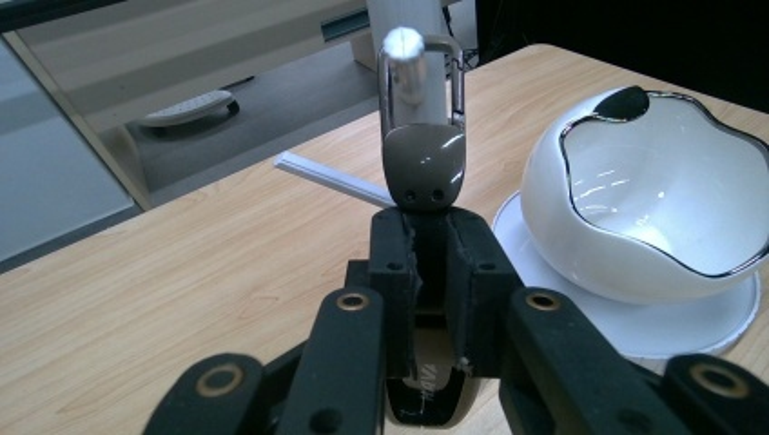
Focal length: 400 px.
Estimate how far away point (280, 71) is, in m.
2.11
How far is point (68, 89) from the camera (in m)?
1.09
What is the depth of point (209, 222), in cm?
37.7
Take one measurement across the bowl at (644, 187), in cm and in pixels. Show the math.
Physical span ~ 11.8 cm
Opposite edges: (644, 91), (644, 303)
Span in the image = 303 - 91 = 212 px
